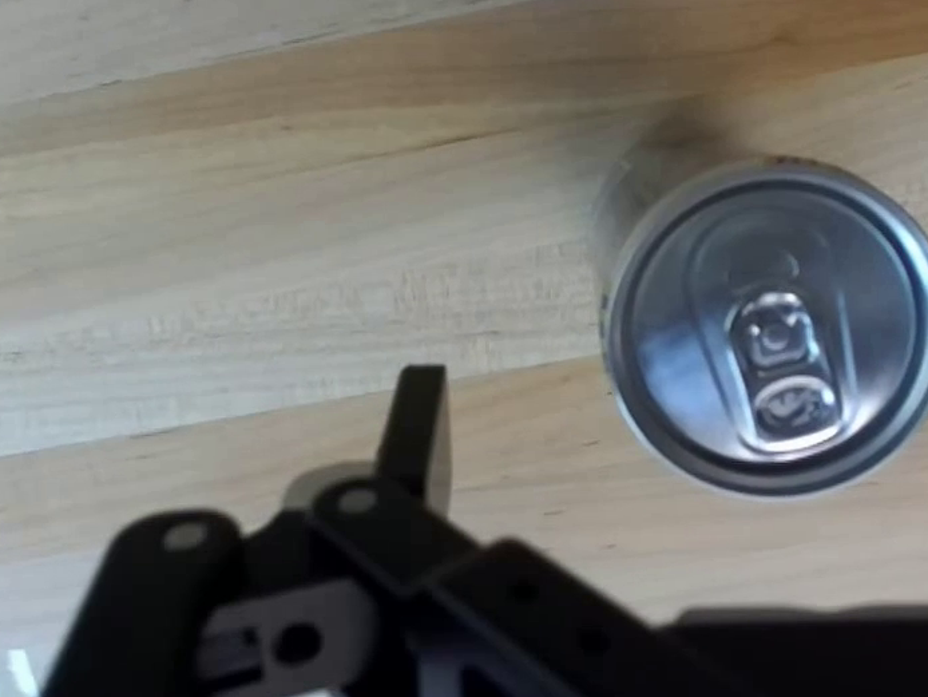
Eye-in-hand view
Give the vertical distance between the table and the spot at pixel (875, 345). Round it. 12 centimetres.
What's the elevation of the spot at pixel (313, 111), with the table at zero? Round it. 0 centimetres.
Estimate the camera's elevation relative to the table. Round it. 27 centimetres.
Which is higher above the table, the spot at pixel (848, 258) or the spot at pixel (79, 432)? The spot at pixel (848, 258).
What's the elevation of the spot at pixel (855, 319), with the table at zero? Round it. 12 centimetres.
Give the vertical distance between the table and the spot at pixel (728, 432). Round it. 12 centimetres.
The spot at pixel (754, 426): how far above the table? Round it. 12 centimetres.
